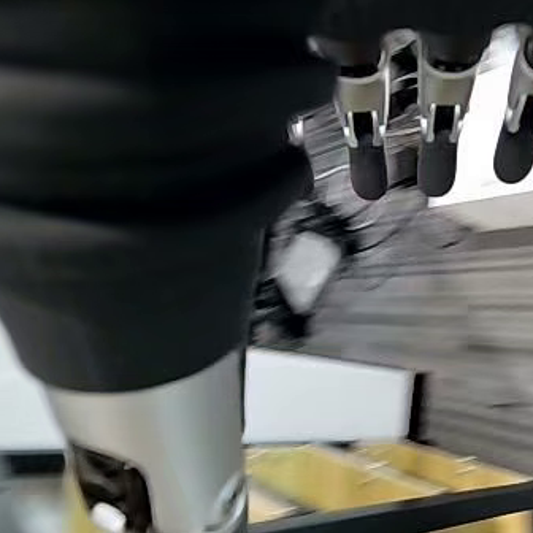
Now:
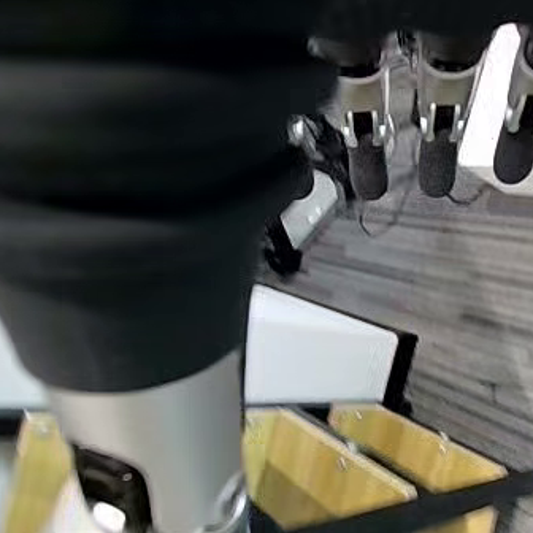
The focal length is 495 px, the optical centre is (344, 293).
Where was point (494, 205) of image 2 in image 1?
[475, 243]
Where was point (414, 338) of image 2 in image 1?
[427, 376]
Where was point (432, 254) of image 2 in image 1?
[429, 298]
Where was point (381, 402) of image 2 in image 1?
[404, 438]
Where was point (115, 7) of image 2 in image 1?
on the gripper
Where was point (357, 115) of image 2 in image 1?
on the gripper
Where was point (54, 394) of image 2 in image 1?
on the gripper
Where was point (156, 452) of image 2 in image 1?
on the gripper
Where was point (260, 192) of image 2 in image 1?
on the gripper
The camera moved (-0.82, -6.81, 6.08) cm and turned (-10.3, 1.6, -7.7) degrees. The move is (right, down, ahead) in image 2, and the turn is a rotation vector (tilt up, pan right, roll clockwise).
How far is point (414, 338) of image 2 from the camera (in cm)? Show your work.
Match in image 1: (427, 376)
Lens distortion: small
Corrected for the turn = (427, 376) rotated by (10.3, -1.6, 7.7) degrees = (406, 296)
Shift in y = 296 − 338 = -42 px
Pixels from centre = 296 − 293 = 3 px
Depth = (focal length × move down − pixels from centre × move ahead) / shift = (495 × (-6.81) − 3 × 6.08) / (-42) = (-3370.95 − 18.24) / (-42) = -3389.19 / (-42) = 80.7 cm
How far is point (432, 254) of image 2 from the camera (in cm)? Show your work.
Match in image 1: (429, 298)
Lens distortion: small
Corrected for the turn = (429, 298) rotated by (10.3, -1.6, 7.7) degrees = (420, 219)
Shift in y = 219 − 254 = -35 px
Pixels from centre = 219 − 293 = -74 px
Depth = (focal length × move down − pixels from centre × move ahead) / shift = (495 × (-6.81) − (-74) × 6.08) / (-35) = (-3370.95 − (-449.92)) / (-35) = -2921.03 / (-35) = 83.5 cm
